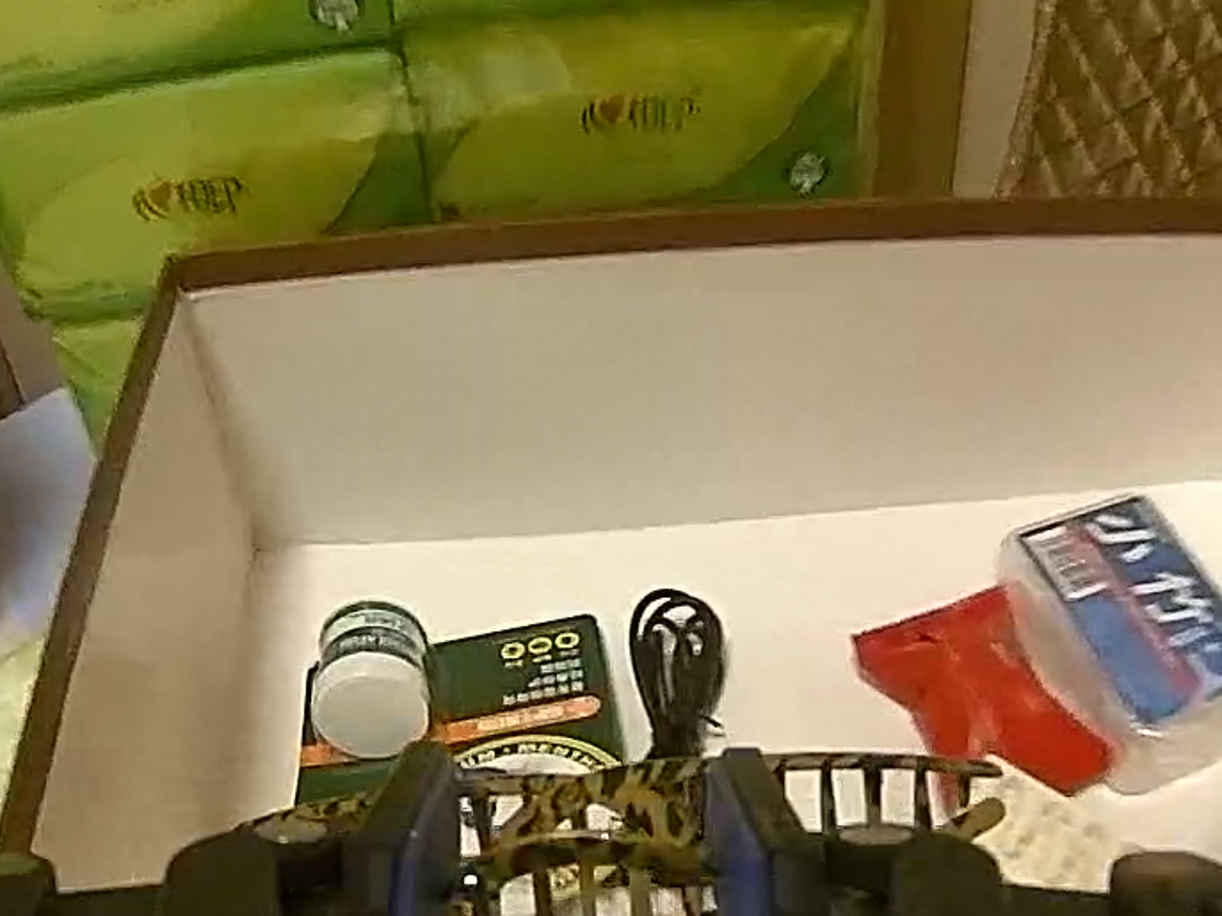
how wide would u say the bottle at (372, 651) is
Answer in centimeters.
3.2 cm
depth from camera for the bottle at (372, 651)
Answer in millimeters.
359 mm
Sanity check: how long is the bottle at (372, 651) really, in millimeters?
45 mm
